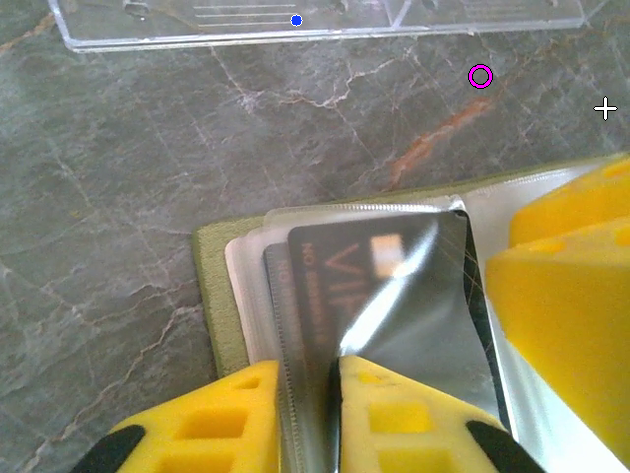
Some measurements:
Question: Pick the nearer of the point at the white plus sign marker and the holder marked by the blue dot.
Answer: holder marked by the blue dot

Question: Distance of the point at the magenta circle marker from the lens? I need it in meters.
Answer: 0.142

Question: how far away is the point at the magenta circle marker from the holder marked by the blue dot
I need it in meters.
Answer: 0.071

